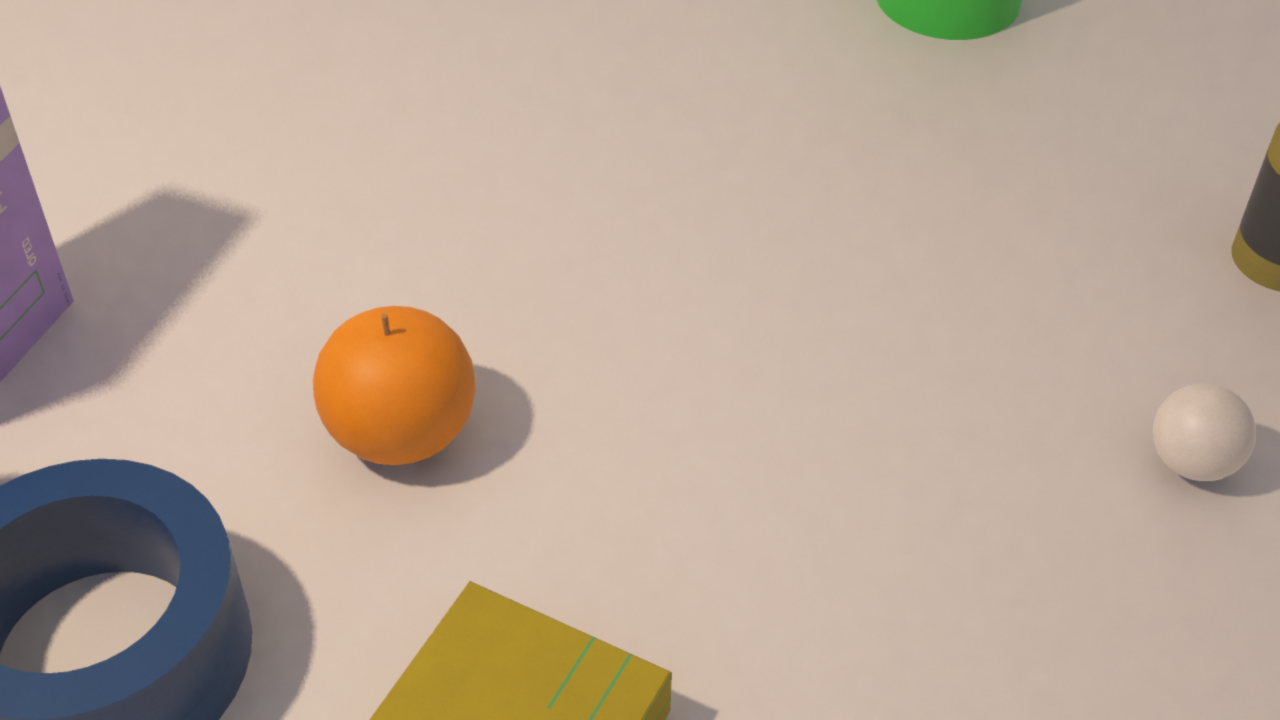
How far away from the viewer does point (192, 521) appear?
602mm

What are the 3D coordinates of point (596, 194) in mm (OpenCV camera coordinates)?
(-21, -80, 799)

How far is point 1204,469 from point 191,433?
415 mm

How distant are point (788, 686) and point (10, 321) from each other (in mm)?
363

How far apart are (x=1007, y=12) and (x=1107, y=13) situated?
0.203 feet

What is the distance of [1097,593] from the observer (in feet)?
2.11

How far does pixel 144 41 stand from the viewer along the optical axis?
87.8cm

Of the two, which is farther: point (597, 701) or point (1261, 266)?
point (1261, 266)

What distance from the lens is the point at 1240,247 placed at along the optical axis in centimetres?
76.3

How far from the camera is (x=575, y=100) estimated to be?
0.85 metres

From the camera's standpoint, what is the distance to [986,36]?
888 millimetres

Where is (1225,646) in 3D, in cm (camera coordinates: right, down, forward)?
(22.2, 10.9, 62.7)

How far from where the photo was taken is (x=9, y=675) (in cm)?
55.8

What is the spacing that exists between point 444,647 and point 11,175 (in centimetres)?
27.3

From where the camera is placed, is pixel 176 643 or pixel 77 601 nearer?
pixel 176 643

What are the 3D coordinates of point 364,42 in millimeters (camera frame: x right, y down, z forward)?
(-146, -169, 879)

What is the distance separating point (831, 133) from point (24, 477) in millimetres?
421

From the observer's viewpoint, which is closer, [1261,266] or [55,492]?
[55,492]

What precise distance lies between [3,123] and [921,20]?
0.47m

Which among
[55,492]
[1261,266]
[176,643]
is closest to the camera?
[176,643]

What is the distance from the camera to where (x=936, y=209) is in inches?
31.25

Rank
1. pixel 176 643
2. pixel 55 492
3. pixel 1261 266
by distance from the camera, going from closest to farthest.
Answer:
pixel 176 643
pixel 55 492
pixel 1261 266

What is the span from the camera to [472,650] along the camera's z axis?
23.24 inches
